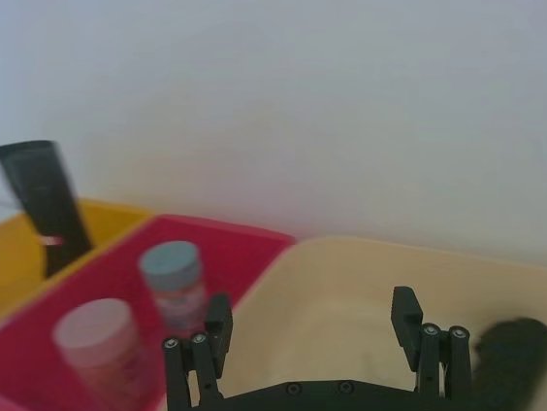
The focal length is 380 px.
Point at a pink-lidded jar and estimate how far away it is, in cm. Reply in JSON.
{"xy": [97, 341], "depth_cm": 25.2}
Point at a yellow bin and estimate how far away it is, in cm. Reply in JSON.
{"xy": [14, 253], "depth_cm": 45.7}
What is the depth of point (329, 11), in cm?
29.8
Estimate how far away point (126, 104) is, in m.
0.439
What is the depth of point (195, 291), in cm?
33.7
